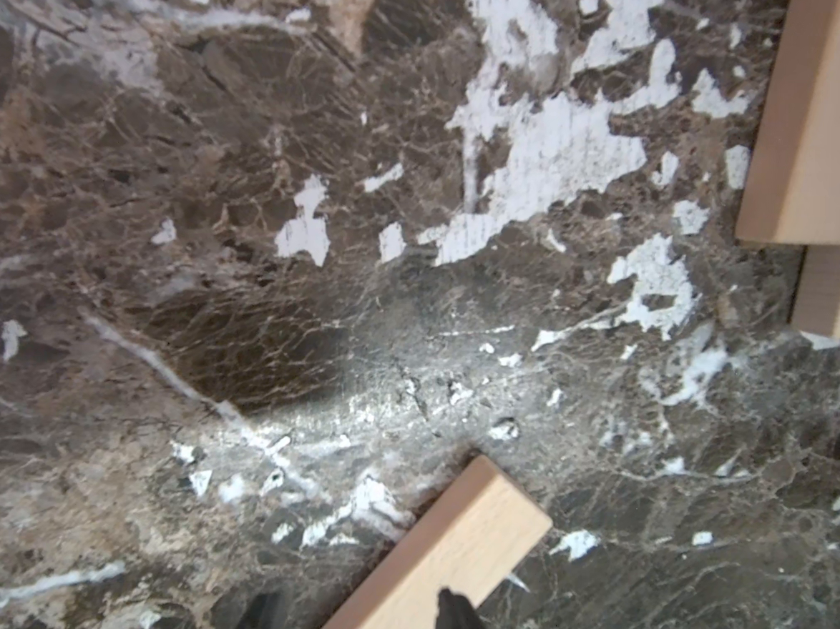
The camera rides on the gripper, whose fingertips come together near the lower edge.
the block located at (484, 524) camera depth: 14.9 cm
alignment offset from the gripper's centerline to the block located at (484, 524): right: 3.7 cm and down: 2.5 cm
